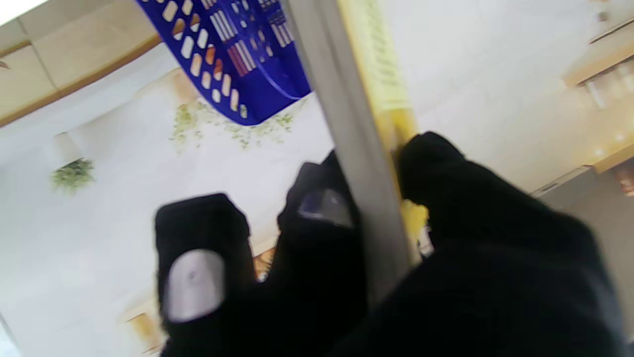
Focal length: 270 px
1. How far back from the lens is the holder near (237, 49)? Answer in a sentence.
The distance from the camera to the holder near (237, 49) is 0.351 metres.
2. How far is the spot at pixel (457, 99) from the holder near (237, 49)? Answer in a sentence.
In the real scene, the spot at pixel (457, 99) and the holder near (237, 49) are separated by 0.422 metres, point to point.
3. Checking: how far is the spot at pixel (267, 151) from my camera right now? Answer in a sentence.
The distance from the camera to the spot at pixel (267, 151) is 0.568 metres.
4. Estimate the distance between the camera and the spot at pixel (527, 69). Answer in a sentence.
The camera depth at the spot at pixel (527, 69) is 0.504 metres.
